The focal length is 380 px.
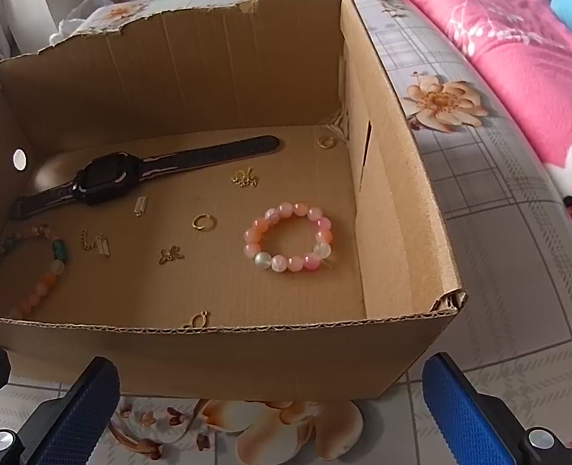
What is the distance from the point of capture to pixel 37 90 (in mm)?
252

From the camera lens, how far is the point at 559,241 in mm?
195

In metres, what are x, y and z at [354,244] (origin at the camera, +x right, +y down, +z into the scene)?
(0.042, 0.007, 0.227)

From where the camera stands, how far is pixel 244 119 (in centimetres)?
29.3

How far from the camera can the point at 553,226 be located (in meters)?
0.202

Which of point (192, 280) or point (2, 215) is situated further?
point (2, 215)

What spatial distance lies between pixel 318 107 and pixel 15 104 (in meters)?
0.265

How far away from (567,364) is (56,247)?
328mm

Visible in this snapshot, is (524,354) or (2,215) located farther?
(2,215)

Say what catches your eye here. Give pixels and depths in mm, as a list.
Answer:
- floral tablecloth (497, 196): 225 mm

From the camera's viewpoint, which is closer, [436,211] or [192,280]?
[436,211]

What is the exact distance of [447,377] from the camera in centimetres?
9.0

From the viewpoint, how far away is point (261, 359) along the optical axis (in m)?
0.105

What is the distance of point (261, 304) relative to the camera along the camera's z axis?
0.208 m

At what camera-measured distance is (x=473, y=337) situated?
0.179 metres

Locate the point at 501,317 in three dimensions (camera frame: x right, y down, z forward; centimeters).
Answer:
(11.9, 4.4, 17.9)

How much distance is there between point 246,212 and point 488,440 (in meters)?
0.204

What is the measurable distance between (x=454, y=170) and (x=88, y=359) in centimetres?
24.7
